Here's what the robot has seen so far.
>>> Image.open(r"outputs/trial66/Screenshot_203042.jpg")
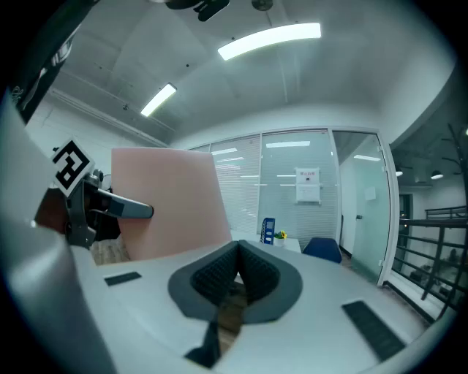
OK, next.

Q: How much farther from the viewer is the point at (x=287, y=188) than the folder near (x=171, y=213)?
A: approximately 1.26 meters
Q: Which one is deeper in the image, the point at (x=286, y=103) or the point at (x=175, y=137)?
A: the point at (x=175, y=137)
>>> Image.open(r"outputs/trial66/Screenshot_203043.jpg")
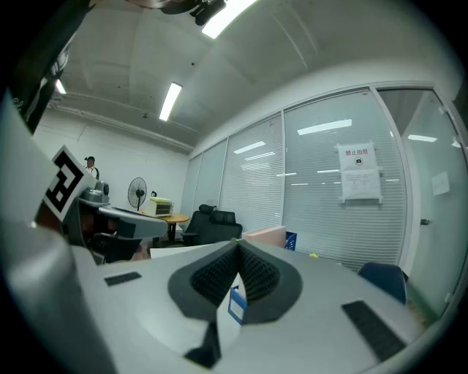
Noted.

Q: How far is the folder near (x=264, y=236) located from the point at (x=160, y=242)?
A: approximately 1.68 meters
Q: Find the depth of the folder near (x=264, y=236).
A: approximately 0.31 meters
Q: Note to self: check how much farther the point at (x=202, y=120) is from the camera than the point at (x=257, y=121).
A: approximately 1.63 meters
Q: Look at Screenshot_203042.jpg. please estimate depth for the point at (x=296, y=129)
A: approximately 1.52 meters
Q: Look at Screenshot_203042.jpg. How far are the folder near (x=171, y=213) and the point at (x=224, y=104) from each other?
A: approximately 3.04 meters
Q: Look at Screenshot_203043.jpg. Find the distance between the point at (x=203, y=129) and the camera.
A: approximately 3.14 meters
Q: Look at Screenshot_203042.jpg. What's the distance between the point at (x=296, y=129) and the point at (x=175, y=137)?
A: approximately 3.24 meters
